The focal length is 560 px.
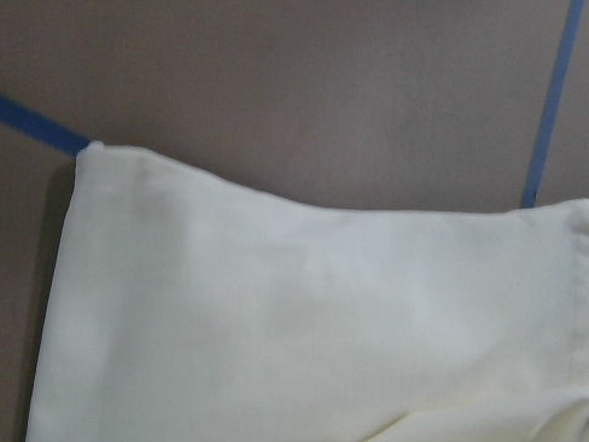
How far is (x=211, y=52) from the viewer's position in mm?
265

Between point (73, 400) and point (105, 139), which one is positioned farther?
point (105, 139)

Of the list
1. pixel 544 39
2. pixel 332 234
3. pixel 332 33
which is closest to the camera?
pixel 332 234

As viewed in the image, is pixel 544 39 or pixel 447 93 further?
pixel 544 39

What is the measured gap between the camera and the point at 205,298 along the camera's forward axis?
235 mm

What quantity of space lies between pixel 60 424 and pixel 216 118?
0.478ft

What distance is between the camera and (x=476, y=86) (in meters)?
0.321

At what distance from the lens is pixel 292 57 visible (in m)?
0.280

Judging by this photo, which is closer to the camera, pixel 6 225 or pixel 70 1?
pixel 6 225

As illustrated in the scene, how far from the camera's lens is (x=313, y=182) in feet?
0.893

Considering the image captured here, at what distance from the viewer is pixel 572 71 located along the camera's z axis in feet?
1.153

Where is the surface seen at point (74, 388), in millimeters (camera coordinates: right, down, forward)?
(-87, 66, 216)

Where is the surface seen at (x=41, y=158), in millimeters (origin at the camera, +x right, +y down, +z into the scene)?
(-105, -26, 228)

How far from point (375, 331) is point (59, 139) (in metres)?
0.163

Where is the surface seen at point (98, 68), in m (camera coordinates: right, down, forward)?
(-0.086, -0.067, 0.243)

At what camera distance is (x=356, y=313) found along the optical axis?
259mm

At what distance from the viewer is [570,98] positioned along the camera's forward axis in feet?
1.138

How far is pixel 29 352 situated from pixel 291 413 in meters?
0.110

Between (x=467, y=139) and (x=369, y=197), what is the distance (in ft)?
0.237

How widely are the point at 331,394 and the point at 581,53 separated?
0.264 meters

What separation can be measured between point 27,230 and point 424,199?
0.190 m

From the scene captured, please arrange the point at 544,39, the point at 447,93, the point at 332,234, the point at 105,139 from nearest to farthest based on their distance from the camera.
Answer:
the point at 105,139 < the point at 332,234 < the point at 447,93 < the point at 544,39

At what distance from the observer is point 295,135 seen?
0.898 ft
